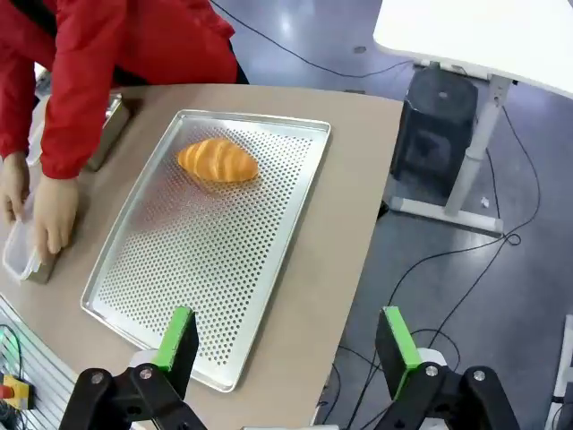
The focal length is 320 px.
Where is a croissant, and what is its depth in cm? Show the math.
Pixel: (218, 159)
Edge pixels: (217, 138), (217, 184)
Apparent size = 184 - 138 = 46 px
Actual size ≈ 7.0 cm
Distance from the camera = focal length × actual size / apparent size = 320 × 7.0 / 46 = 48.7 cm
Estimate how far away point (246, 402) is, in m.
0.350
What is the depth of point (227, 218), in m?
0.464
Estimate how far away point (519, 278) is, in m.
1.073
